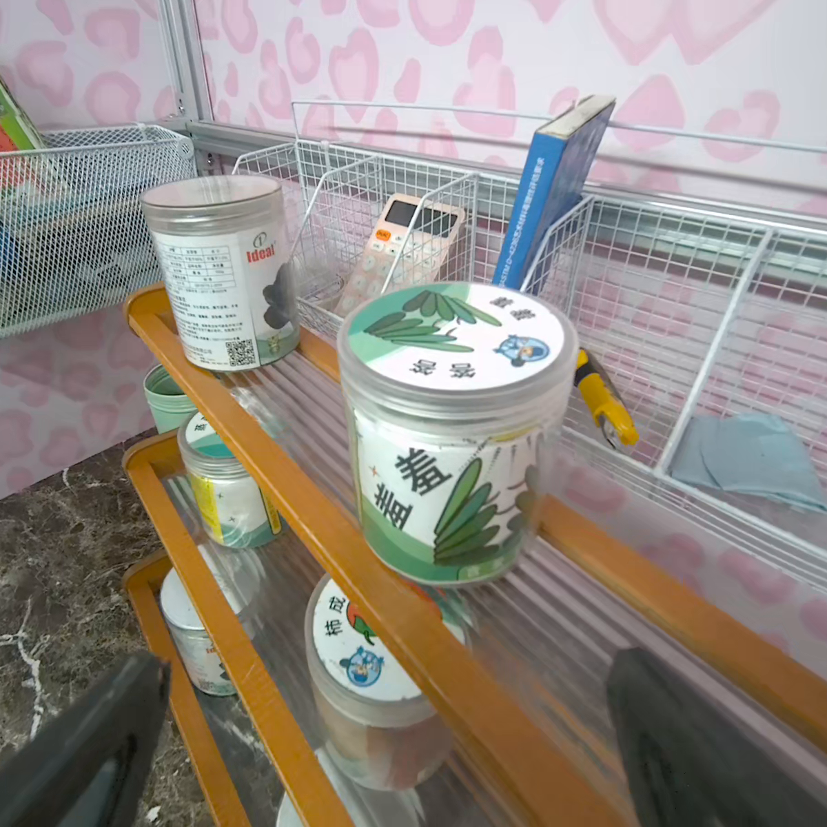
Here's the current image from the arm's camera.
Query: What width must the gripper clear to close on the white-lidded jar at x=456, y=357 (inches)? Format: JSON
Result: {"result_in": 2.9}
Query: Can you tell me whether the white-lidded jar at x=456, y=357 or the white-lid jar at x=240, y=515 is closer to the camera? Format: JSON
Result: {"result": "white-lidded jar"}
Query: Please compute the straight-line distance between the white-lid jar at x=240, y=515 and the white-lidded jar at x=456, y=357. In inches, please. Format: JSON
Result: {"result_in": 10.2}
